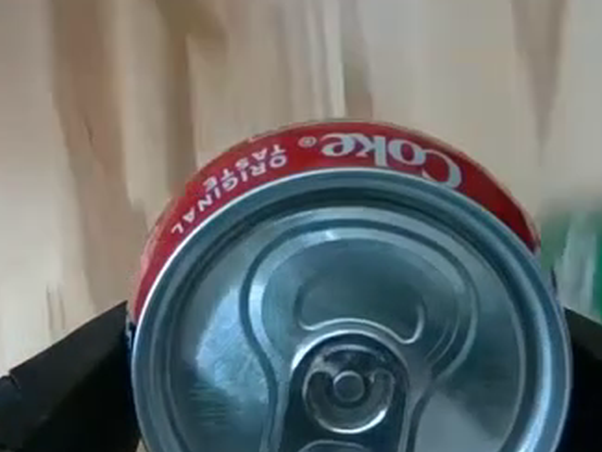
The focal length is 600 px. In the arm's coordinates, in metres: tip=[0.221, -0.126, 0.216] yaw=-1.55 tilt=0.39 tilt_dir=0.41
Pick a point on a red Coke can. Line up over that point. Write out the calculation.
Red Coke can: pixel (351, 356)
Going straight down, the gripper lands at: (333, 329)
Error right in the image ≈ 0.005 m
Error up in the image ≈ 0.003 m
Image right, in the arm's axes = (cos(yaw), sin(yaw)) = (cos(-1.55), sin(-1.55)) = (0.021, -1.000)
Image up, in the arm's axes = (-sin(yaw), cos(yaw)) = (1.000, 0.021)
Move = error right × image right + error up × image up = 0.005 × (0.021, -1.000) + 0.003 × (1.000, 0.021) = (0.003, -0.005) m
Target = tip + move = (0.221, -0.126) + (0.003, -0.005) = (0.224, -0.131) m
Distance to move = √(0.003² + (-0.005)²) = 0.006 m
Lined up before moving (within 0.02 m)? 0.006 < 0.02, so yes
